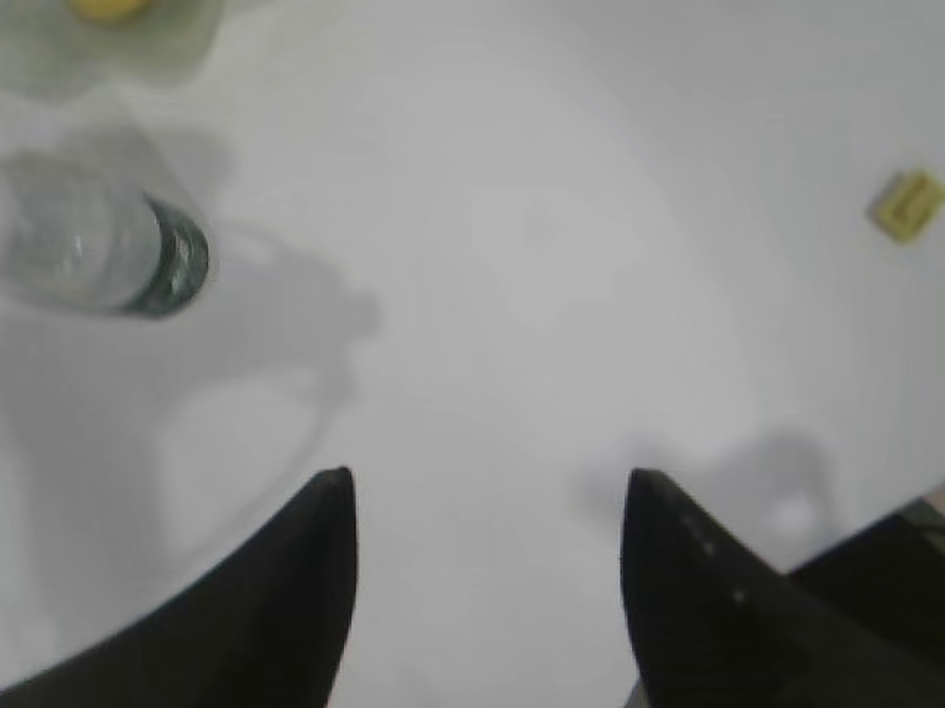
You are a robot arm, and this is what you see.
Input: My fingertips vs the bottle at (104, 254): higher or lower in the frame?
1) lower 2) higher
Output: 1
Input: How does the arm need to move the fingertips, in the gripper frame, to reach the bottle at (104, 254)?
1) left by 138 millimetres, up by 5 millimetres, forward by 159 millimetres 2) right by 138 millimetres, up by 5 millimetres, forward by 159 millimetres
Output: 1
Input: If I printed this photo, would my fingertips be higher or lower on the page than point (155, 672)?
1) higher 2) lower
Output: 1
